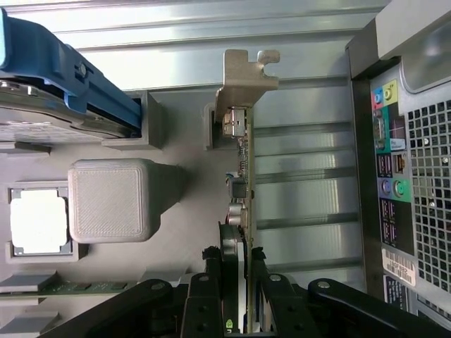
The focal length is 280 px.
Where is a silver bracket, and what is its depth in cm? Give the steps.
Pixel: (246, 82)
Opposite edges: (223, 85), (277, 87)
Apparent size = sqrt((277 - 223)**2 + (87 - 85)**2) = 54 px
Physical size ~ 2.2 cm
Depth = focal length * physical size / apparent size = 280 * 2.2 / 54 = 11.4 cm
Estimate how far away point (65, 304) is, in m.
0.231
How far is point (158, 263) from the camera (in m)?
0.233
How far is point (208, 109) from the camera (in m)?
0.193
